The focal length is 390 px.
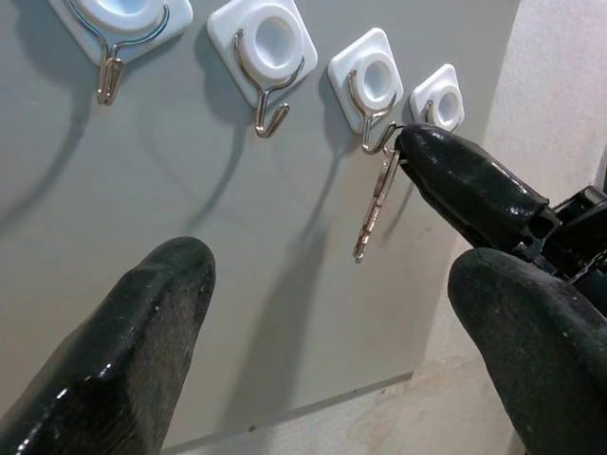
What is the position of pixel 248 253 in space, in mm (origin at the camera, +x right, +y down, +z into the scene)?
(-31, 13, 195)

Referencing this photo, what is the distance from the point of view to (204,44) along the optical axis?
0.507 ft

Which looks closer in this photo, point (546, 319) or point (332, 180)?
point (546, 319)

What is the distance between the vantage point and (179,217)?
0.556 ft

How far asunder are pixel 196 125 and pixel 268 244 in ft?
0.227

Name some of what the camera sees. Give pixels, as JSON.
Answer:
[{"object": "keys", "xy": [377, 204]}]

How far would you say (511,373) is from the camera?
77 millimetres

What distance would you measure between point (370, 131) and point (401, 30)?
0.184 feet

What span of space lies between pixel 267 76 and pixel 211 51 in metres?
0.025

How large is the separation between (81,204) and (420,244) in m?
0.209

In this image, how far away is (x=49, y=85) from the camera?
0.426 ft

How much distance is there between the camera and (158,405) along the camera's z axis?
0.070 m

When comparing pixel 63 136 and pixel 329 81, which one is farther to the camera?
pixel 329 81

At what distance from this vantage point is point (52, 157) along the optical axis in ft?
0.450

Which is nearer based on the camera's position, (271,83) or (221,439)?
(271,83)

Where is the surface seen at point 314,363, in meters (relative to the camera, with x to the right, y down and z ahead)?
(0.002, 0.086, 0.245)

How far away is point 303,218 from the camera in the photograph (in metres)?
0.209

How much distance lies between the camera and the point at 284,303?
0.713 feet
